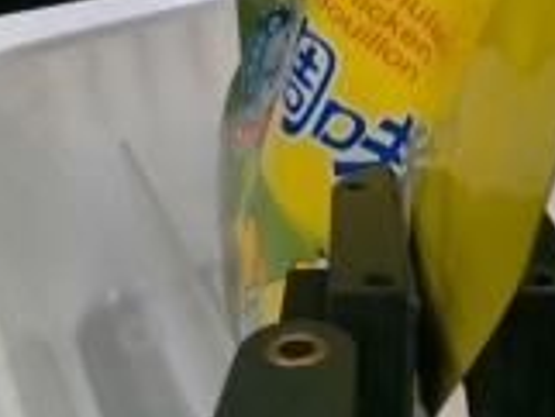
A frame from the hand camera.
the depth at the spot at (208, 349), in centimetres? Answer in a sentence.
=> Seen from the camera, the spot at (208, 349) lies at a depth of 23.7 centimetres.
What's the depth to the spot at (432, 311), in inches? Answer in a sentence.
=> Looking through the camera, the spot at (432, 311) is about 3.2 inches away.
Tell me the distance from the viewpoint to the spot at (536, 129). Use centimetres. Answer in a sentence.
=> In camera coordinates, the spot at (536, 129) has a depth of 6.1 centimetres.
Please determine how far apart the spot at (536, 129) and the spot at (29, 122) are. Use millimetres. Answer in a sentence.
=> The estimated distance from the spot at (29, 122) to the spot at (536, 129) is 165 millimetres.
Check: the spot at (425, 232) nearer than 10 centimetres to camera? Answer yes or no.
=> yes
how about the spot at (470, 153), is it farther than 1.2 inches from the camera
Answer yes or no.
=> yes
